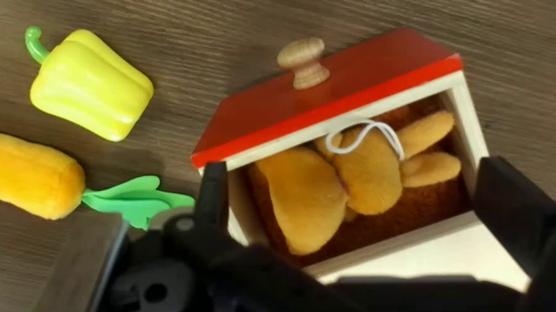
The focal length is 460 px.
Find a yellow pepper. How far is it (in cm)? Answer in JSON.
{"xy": [89, 90], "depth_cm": 25.3}
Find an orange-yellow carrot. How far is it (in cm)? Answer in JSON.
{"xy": [28, 174], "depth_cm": 28.1}
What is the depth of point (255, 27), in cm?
27.2
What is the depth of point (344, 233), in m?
0.212
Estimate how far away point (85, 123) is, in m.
0.261
